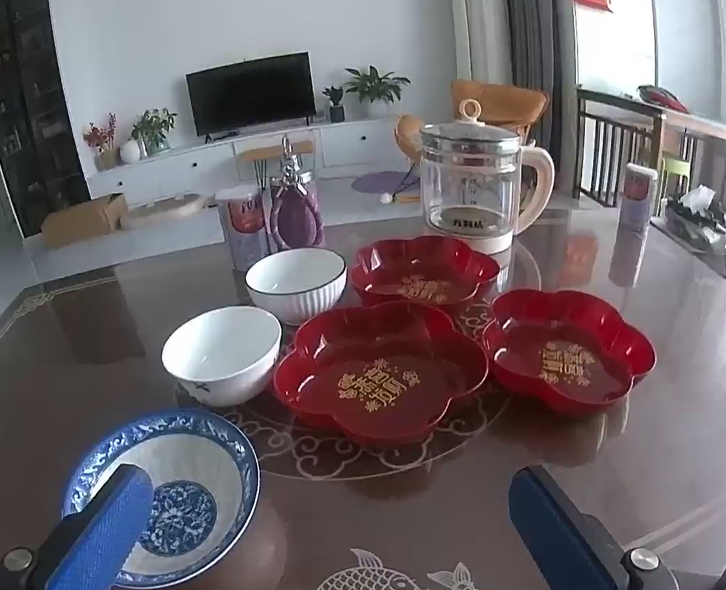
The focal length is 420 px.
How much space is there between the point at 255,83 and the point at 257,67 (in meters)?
0.12

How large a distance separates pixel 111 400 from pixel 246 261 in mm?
284

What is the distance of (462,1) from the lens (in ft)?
7.65

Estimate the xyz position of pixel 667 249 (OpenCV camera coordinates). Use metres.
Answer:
(0.568, -0.104, 0.635)

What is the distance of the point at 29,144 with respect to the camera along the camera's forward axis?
94.74 inches

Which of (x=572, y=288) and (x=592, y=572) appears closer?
(x=592, y=572)

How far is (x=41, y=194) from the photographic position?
2.62 meters

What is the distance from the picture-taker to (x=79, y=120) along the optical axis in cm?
250.1

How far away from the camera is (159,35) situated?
94.08 inches

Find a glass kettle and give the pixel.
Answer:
[480, 184]

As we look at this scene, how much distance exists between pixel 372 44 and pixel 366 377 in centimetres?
298.3

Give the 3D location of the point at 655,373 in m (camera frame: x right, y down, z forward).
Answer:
(0.319, 0.073, 0.372)

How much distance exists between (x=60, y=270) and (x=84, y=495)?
2606mm

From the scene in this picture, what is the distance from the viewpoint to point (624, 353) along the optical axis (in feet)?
1.23

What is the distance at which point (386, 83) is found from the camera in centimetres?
280.8

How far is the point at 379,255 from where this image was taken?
560 mm

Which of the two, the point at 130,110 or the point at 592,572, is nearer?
the point at 592,572

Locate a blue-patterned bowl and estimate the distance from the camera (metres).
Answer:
(179,493), 0.279 metres

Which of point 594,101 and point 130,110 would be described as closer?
point 594,101

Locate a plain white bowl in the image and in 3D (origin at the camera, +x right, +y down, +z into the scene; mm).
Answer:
[223,355], at (-139, 60, 404)
